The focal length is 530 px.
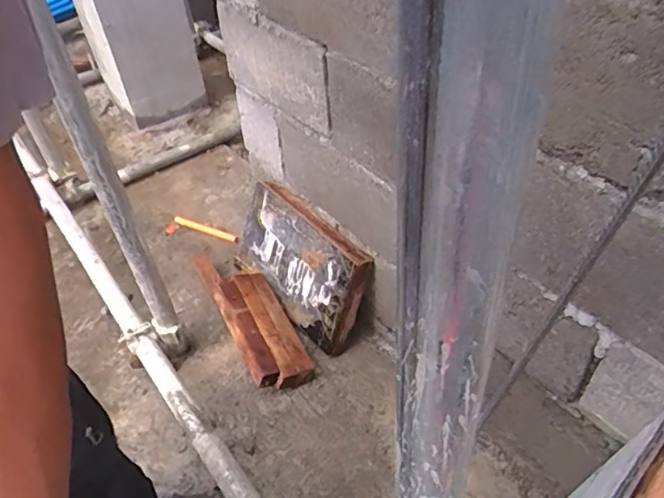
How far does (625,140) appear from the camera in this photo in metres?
0.534

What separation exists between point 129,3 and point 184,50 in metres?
0.237

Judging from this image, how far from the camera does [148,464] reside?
109.8cm

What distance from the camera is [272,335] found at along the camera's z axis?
1.225 meters

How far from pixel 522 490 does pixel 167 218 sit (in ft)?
4.226

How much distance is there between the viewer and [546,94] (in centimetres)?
60.6

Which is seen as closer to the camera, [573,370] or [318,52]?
[573,370]

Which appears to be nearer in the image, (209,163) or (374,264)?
(374,264)

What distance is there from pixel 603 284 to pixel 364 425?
626 mm

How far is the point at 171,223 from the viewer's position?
1.664 m

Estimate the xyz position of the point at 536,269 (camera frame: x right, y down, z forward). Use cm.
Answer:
(29.5, 3.0, 75.1)

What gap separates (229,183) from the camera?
1.819 meters

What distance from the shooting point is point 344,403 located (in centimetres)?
115.8

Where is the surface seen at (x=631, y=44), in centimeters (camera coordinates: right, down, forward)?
(28.0, -19.2, 48.5)

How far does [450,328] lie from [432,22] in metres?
0.121

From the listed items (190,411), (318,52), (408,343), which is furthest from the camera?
(190,411)

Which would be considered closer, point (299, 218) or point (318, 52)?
point (318, 52)

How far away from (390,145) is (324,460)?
0.639 m

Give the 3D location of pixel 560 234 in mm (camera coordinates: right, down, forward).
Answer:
(298, -20, 677)

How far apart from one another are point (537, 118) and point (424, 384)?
48.3 centimetres

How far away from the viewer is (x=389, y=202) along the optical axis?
39.12 inches

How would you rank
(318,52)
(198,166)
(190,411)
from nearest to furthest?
1. (318,52)
2. (190,411)
3. (198,166)

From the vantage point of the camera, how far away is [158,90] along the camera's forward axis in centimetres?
193.4
